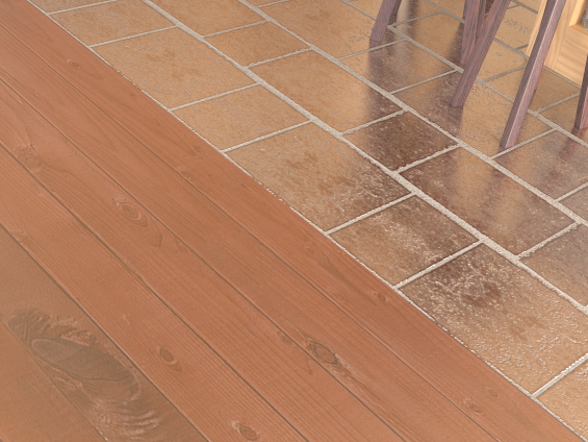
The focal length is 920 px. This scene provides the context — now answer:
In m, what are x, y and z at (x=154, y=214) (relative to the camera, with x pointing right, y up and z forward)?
(-0.42, 0.02, 2.82)

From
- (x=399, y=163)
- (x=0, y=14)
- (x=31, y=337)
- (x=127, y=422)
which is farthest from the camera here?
(x=0, y=14)

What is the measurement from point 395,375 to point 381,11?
1.96 meters

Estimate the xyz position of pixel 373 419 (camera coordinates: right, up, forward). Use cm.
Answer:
(20, -49, 227)

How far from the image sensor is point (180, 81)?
3467 millimetres

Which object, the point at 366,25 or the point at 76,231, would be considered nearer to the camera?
the point at 76,231

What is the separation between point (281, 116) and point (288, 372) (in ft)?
4.14

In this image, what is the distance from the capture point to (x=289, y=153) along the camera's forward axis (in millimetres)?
3178

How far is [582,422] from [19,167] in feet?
6.01

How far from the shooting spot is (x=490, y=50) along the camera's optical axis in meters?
4.04

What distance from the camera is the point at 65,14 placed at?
12.4 ft

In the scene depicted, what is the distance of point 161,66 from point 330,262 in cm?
123

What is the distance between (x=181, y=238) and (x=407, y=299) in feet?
2.26

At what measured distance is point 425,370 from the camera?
2.43m

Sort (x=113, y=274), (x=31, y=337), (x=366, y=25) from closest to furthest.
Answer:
1. (x=31, y=337)
2. (x=113, y=274)
3. (x=366, y=25)

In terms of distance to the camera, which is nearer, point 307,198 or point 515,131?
point 307,198

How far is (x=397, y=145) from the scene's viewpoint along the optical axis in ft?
10.9

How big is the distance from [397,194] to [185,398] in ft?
3.74

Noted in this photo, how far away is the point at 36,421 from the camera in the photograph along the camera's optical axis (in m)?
2.15

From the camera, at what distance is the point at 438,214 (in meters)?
3.00

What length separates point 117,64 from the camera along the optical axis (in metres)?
3.51

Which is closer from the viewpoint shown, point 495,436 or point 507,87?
point 495,436

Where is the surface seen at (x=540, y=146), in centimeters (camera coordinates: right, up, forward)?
(93, 28, 344)
